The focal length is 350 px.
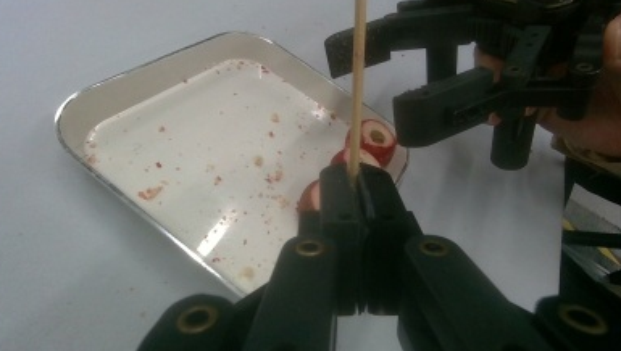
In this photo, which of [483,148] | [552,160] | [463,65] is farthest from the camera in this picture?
[463,65]

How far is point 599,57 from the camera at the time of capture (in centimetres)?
13.2

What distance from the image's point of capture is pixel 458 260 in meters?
0.065

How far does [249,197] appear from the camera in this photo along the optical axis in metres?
0.182

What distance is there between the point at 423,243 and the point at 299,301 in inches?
1.12

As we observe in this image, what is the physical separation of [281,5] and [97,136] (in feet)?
0.702

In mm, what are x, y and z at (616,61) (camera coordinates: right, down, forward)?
(135, -50, 149)

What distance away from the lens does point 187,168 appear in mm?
181

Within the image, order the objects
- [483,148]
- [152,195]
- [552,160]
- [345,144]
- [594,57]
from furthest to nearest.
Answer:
[552,160] → [483,148] → [345,144] → [152,195] → [594,57]

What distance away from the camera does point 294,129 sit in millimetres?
222

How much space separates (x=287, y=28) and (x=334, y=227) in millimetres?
263

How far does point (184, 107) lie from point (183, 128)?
1.7cm

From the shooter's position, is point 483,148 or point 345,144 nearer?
point 345,144

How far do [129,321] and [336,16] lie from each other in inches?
12.19

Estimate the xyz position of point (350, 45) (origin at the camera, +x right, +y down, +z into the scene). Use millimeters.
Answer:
(23, -74, 198)

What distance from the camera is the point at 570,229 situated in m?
1.297

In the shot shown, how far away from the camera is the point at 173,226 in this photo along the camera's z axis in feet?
0.525

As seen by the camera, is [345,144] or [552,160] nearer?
[345,144]

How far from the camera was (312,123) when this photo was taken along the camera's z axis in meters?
0.231

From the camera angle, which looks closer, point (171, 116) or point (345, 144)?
point (171, 116)

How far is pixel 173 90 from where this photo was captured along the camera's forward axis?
20.9cm

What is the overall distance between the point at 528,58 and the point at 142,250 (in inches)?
7.10

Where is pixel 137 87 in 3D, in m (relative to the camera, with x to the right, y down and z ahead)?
(-0.094, -0.048, 0.192)
